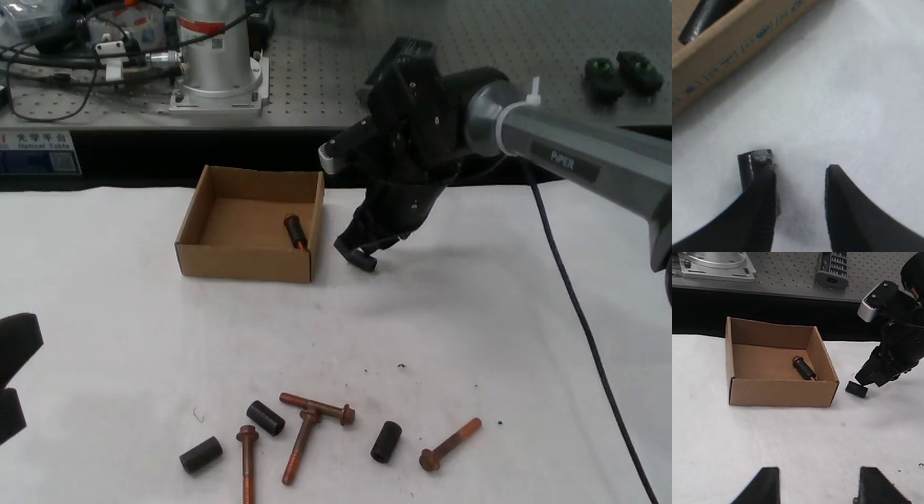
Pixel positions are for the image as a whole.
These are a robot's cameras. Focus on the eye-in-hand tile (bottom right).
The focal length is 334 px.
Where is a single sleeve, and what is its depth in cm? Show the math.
Pixel: (857, 388)
Edges: (847, 385), (866, 393)
Apparent span = sqrt((866 - 847)**2 + (393 - 385)**2) = 21 px
Physical span ~ 3.4 cm
Distance = focal length * physical span / apparent span = 334 * 3.4 / 21 = 54.1 cm
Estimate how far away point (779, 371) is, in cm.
54.0
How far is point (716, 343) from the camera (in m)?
0.55
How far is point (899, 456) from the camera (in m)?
0.47
